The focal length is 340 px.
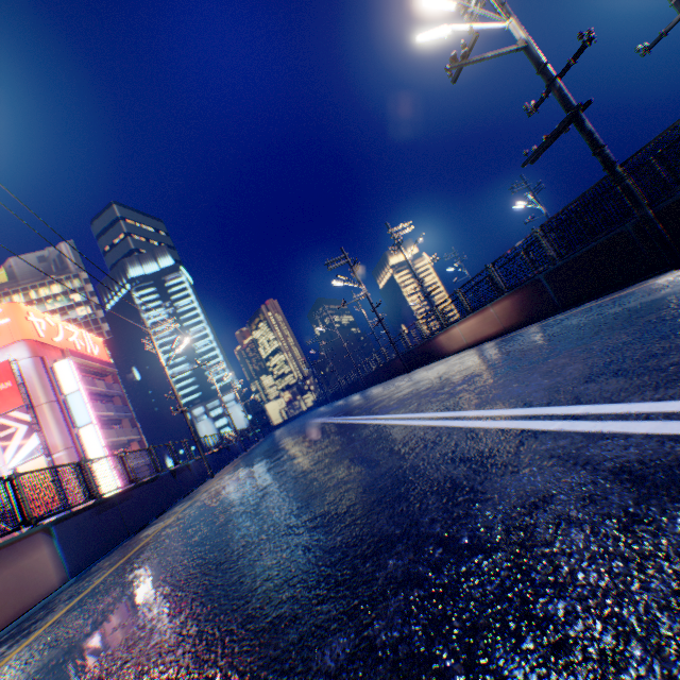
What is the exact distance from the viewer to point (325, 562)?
224cm

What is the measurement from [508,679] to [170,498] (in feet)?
50.9

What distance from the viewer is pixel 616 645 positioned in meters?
0.92

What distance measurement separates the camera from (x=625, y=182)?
719 cm

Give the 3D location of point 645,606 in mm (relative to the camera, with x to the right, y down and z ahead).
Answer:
(880, 767, 979)

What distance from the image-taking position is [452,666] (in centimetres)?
110

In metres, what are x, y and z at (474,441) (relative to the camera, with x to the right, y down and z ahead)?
(1.21, 0.92, 3.07)

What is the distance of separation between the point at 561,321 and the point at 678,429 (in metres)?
7.66

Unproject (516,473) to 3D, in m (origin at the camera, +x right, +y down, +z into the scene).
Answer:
(1.10, 0.83, 2.11)

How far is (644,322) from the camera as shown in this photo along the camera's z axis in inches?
164

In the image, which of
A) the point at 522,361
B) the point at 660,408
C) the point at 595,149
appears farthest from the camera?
the point at 595,149

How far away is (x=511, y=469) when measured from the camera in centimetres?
220

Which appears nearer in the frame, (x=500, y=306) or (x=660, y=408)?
(x=660, y=408)

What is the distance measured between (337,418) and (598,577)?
557 inches

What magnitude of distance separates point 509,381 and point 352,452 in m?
2.61

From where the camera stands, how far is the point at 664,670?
0.82 metres

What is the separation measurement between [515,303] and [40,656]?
1342 cm

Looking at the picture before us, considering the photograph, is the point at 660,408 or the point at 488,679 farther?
the point at 660,408

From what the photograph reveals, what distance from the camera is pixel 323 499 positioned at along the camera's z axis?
12.1 ft

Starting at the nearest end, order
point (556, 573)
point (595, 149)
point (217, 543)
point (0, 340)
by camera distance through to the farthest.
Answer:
point (556, 573), point (217, 543), point (595, 149), point (0, 340)

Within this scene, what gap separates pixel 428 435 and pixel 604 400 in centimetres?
195

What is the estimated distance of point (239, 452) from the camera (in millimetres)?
33312

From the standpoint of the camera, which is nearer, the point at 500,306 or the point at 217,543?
the point at 217,543
